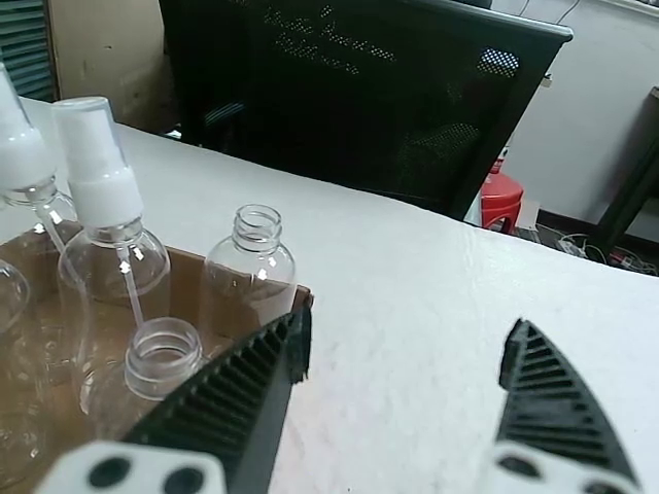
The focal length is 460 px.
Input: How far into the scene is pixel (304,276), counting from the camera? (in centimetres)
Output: 34.4
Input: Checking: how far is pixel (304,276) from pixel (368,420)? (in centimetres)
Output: 12.2
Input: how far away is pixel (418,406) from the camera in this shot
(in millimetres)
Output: 271
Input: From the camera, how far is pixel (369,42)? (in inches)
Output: 19.3
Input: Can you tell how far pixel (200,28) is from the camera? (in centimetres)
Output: 54.4
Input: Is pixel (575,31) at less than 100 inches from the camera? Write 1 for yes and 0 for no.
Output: 1
